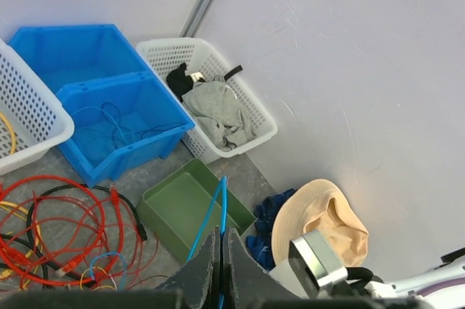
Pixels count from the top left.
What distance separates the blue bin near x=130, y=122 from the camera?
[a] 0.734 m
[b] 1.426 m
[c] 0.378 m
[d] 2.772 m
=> [a]
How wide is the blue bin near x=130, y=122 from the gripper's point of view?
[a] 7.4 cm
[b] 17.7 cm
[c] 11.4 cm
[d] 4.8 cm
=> [b]
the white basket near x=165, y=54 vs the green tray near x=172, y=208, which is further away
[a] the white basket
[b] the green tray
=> [a]
